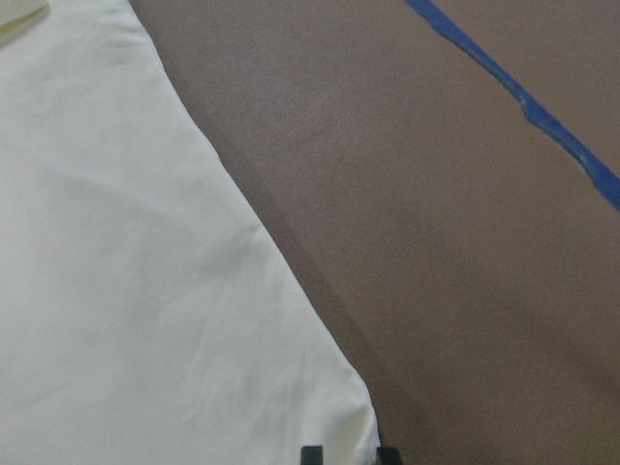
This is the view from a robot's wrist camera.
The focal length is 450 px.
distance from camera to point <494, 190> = 189 mm
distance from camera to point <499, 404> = 160 mm
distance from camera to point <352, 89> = 220 mm
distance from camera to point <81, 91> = 249 mm
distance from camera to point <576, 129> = 192 mm
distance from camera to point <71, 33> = 268 mm
